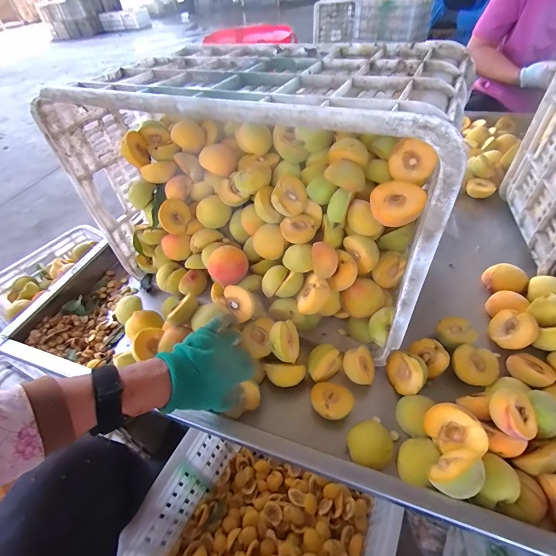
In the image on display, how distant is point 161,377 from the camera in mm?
338

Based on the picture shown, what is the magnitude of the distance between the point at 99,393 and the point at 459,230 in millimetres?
732

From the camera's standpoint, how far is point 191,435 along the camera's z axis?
555 mm

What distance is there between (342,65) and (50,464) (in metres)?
0.603

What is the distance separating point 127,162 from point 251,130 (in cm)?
23.5

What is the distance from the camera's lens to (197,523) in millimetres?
624

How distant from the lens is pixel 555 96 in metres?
0.557

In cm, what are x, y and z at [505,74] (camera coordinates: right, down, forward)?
(76.2, -68.2, 103.7)

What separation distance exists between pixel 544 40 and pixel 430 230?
50.88 inches

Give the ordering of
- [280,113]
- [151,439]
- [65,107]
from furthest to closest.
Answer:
[151,439] → [65,107] → [280,113]

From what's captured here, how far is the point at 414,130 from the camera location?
23.1cm

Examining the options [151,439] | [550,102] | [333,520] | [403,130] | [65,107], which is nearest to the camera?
[403,130]

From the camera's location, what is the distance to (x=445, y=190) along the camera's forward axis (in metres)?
0.251

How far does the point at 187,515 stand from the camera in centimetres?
62.4

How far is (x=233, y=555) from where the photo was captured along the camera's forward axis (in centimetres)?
58.7

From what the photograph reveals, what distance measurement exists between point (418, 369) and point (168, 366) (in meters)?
0.328

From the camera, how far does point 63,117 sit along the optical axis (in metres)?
0.456

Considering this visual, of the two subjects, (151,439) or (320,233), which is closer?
(320,233)

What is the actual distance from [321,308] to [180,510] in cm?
49.8

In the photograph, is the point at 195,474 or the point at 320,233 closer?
the point at 320,233

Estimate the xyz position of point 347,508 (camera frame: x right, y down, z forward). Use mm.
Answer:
(145, 478, 640)

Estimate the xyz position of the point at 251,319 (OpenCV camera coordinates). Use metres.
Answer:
(-0.042, 0.066, 0.491)

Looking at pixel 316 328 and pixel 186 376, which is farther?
pixel 316 328
